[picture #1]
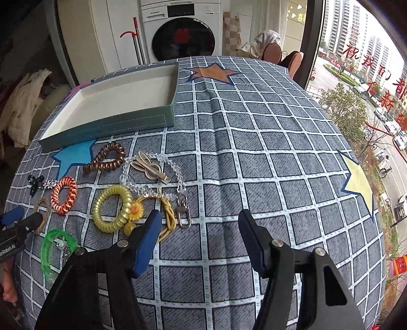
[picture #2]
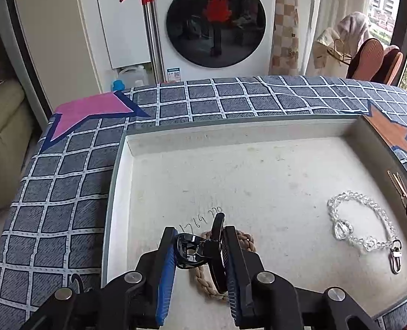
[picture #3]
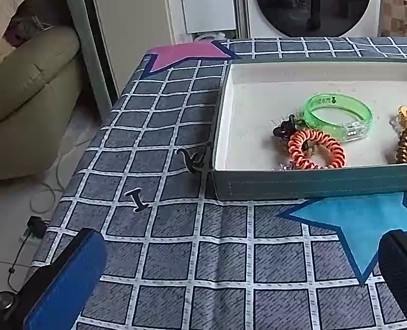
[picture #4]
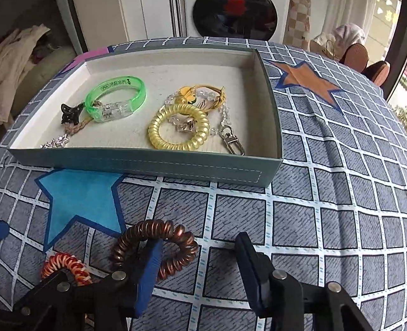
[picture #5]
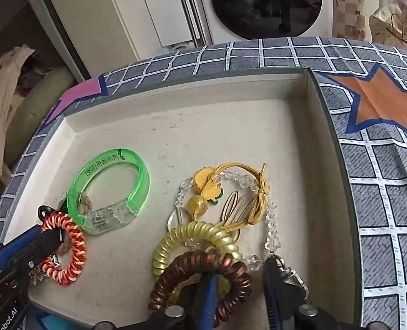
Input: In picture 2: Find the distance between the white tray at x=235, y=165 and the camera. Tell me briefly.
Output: I'd estimate 234mm.
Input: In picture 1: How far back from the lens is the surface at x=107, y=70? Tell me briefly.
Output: 782mm or so.
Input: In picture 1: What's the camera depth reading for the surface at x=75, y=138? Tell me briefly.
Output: Somewhere near 193mm.
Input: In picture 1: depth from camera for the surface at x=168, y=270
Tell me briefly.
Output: I'd estimate 114mm.
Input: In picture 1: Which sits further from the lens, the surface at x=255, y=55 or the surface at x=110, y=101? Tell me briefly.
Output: I think the surface at x=255, y=55.
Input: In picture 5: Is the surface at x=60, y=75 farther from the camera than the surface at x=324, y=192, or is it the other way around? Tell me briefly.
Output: The surface at x=60, y=75 lies farther out.
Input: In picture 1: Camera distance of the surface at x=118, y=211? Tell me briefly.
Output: 144mm.
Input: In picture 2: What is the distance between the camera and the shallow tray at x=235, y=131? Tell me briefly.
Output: Estimated at 244mm.
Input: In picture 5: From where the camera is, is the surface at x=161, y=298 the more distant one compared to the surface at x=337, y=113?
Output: No
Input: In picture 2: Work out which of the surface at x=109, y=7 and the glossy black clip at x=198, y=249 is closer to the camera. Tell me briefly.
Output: The glossy black clip at x=198, y=249 is nearer the lens.
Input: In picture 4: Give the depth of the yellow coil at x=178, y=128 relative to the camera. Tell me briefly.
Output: I'd say 179mm.
